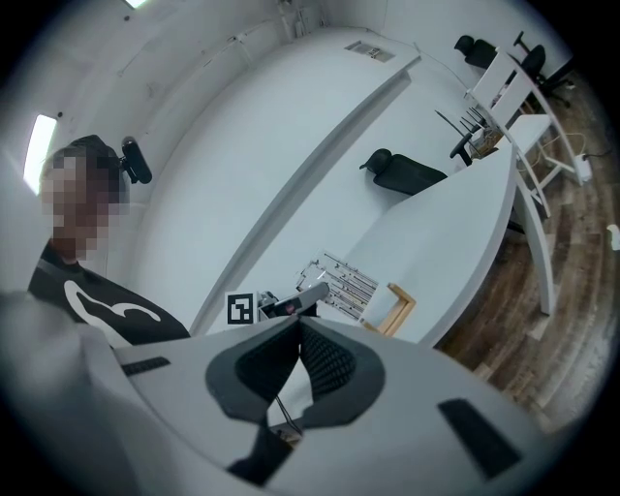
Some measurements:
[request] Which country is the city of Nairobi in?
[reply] Nairobi is in Kenya.
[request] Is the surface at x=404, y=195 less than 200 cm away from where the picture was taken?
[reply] Yes
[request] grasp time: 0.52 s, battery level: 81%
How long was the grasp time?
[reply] 0.52 s
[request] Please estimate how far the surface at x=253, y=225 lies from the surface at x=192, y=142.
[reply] 122.8 cm
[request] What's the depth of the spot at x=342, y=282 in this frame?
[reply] 26.2 cm
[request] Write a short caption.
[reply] A fisheye view past a gripper shows a person beside white tables in a white room with office chairs.
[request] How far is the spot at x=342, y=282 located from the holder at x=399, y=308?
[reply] 12.3 cm
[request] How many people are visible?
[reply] One person
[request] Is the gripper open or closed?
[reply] Closed, with the tips together
